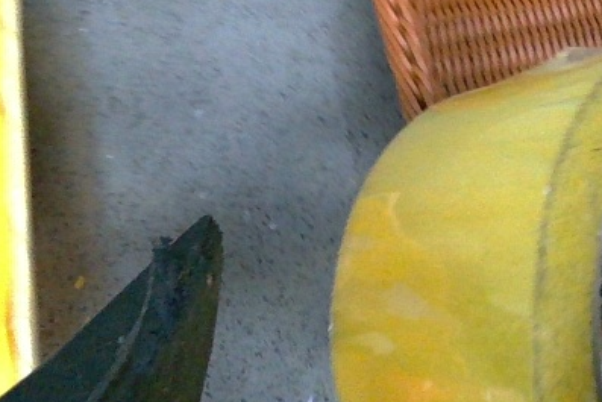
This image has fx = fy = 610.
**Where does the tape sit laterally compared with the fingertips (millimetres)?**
Right: 8 mm

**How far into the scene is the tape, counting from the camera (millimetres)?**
~85 mm

